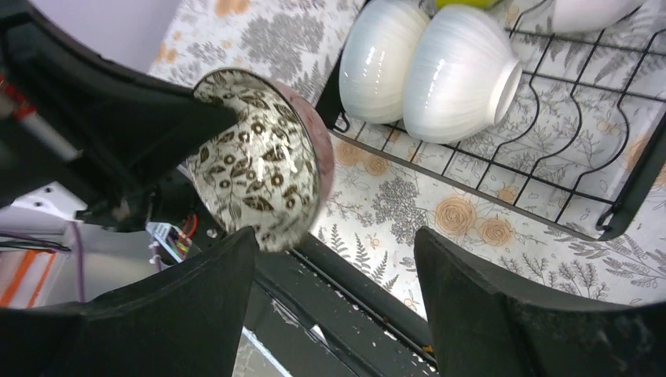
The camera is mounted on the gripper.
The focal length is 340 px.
Distance from the claw tips to the white bowl at column 392, row 21 is estimated at 0.214 meters.
